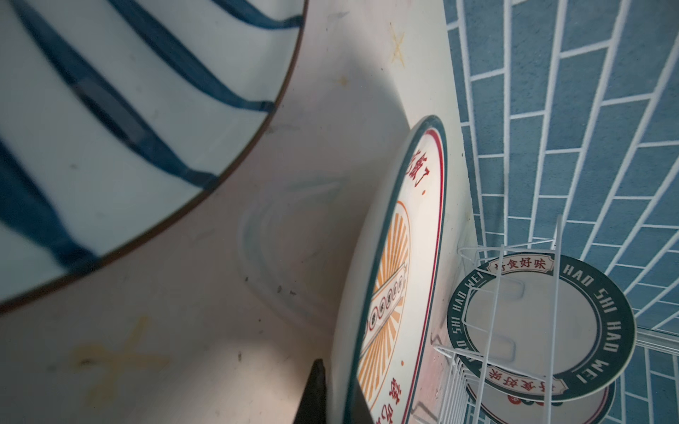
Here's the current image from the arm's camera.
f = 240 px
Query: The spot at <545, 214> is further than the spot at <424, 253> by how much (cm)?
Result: Depth difference is 21.2 centimetres.
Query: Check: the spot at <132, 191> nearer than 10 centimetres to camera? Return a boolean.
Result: True
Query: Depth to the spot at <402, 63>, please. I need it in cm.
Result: Maybe 18.0 centimetres.
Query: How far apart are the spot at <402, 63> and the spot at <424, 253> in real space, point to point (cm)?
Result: Roughly 14.4 centimetres.
